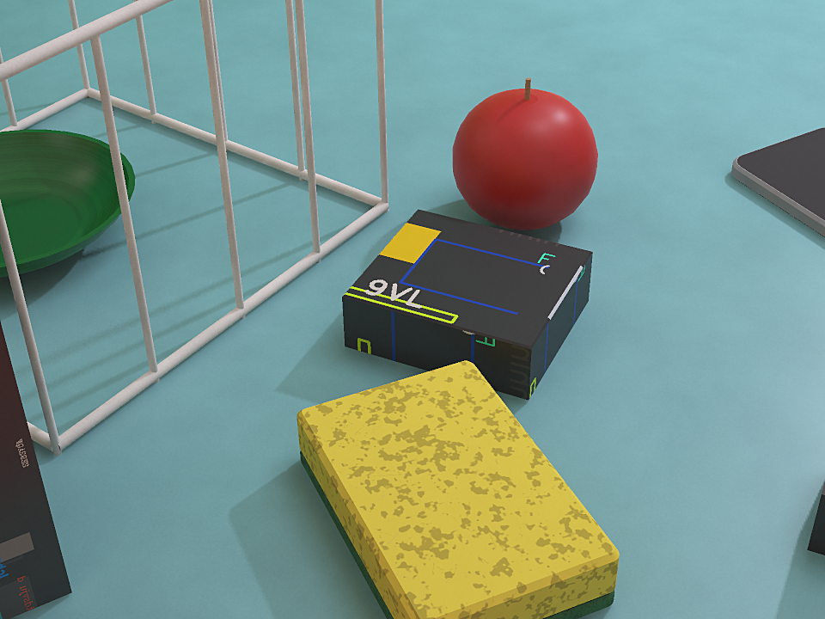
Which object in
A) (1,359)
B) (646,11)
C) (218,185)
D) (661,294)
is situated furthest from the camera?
(646,11)

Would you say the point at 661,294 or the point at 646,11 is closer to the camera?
the point at 661,294

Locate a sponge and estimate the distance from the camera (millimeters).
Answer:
[454, 504], 426 millimeters

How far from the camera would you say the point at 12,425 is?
380 millimetres

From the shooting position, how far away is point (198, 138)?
2.222ft

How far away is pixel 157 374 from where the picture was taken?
20.30 inches

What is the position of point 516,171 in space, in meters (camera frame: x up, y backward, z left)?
(0.062, -0.564, -0.046)

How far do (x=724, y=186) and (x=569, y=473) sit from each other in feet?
0.739

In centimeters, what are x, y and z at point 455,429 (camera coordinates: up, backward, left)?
(-4.3, -45.6, -1.5)

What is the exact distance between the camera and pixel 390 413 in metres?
0.463

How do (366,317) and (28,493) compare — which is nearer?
(28,493)

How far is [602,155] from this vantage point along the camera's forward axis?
0.661 meters

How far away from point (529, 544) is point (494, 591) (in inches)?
0.90

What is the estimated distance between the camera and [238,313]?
0.547 m

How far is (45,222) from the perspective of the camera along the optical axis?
23.98 inches

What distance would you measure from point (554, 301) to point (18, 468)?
0.224 metres

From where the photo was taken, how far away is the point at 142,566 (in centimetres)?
43.9

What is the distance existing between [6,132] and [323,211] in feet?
0.554
